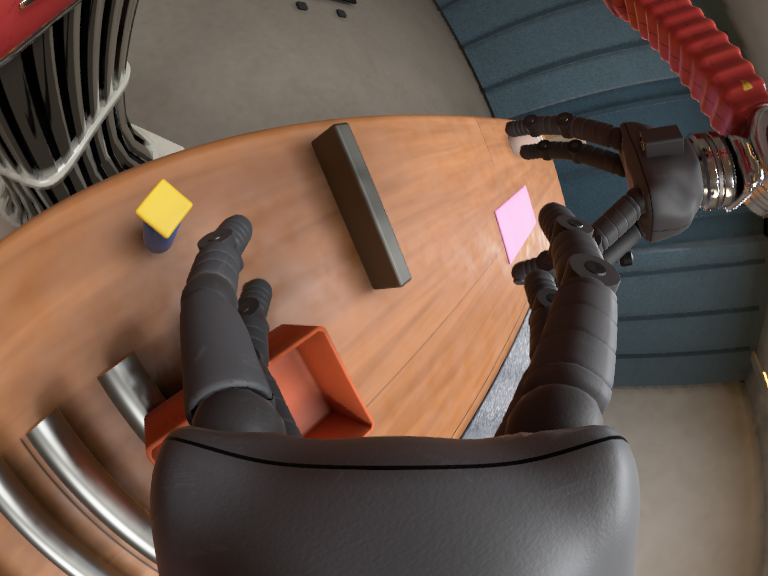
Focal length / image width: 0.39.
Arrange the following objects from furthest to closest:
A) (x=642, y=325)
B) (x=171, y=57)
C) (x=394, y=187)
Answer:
(x=642, y=325)
(x=171, y=57)
(x=394, y=187)

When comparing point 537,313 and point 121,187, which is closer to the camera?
point 537,313

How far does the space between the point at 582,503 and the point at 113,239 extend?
10.38 inches

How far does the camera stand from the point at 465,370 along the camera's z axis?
47.0cm

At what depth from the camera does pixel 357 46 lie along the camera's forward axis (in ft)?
4.56

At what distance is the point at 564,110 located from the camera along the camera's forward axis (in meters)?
2.40

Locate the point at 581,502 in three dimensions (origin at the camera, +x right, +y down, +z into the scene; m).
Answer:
(0.024, 0.026, 0.023)

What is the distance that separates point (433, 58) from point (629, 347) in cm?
402.4

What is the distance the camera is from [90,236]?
0.14 meters

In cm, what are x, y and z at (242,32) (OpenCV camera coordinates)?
(-64.0, -115.6, 87.6)

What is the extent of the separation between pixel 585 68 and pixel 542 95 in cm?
59.6

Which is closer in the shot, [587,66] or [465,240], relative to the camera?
[465,240]

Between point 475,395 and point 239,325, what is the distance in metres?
0.51

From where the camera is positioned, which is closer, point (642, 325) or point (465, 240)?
point (465, 240)

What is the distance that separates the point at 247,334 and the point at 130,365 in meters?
0.15

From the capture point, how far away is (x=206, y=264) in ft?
0.28

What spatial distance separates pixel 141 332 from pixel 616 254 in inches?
14.11

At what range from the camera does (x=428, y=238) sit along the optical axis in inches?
16.49

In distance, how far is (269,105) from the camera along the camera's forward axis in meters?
1.00

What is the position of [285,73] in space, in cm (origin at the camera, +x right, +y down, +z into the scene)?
(-44.8, -97.6, 105.1)

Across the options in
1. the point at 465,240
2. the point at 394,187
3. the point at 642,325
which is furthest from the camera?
the point at 642,325

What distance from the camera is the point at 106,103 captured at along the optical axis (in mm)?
242

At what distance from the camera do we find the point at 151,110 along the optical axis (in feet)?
2.17
